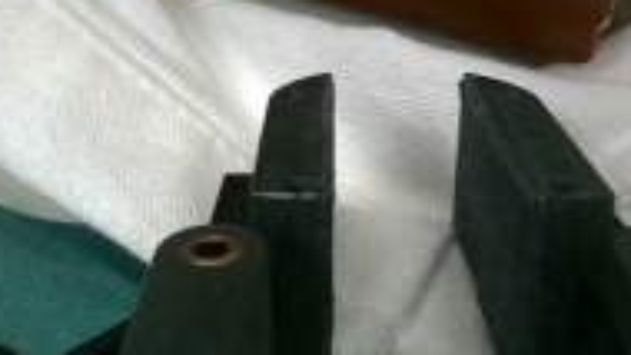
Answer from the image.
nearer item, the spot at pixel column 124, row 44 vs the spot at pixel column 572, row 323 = spot at pixel column 572, row 323
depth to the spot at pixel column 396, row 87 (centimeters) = 10
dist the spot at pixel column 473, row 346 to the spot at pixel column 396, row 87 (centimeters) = 4
